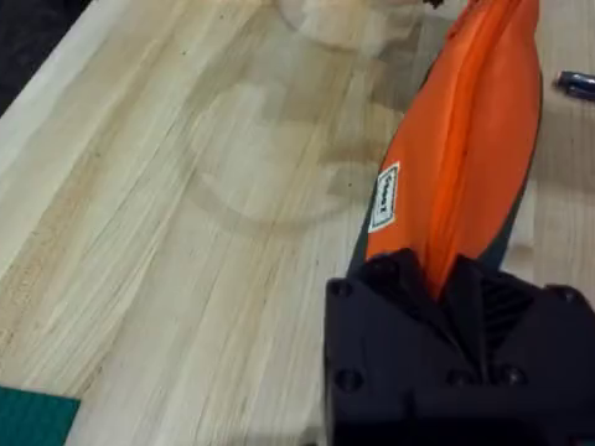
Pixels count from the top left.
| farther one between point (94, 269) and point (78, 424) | Point (94, 269) |
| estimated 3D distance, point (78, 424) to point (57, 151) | 203 mm |
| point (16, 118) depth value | 372 mm |
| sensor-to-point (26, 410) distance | 247 mm |
